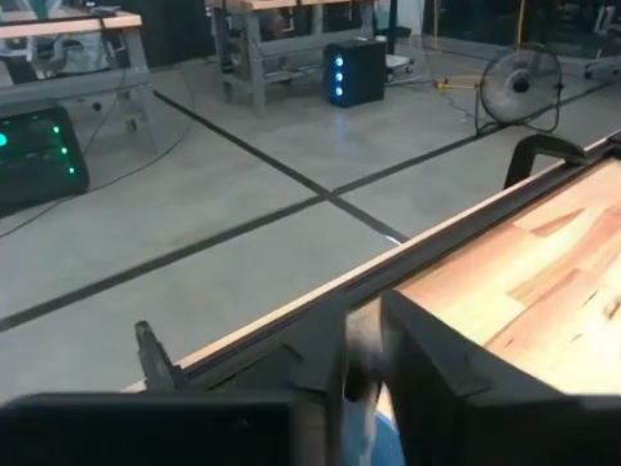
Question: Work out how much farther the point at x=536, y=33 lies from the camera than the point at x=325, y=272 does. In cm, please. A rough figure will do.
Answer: 205 cm

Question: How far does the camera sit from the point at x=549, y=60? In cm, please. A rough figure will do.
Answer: 285 cm

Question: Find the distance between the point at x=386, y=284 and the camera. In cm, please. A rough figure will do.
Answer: 39 cm

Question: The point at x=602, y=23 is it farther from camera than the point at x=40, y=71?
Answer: Yep

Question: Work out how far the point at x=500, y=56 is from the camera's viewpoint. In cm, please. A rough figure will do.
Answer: 287 cm

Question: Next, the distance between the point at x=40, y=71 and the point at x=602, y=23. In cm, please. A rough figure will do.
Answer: 447 cm

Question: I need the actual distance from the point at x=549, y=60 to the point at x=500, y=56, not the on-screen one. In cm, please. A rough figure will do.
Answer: 34 cm

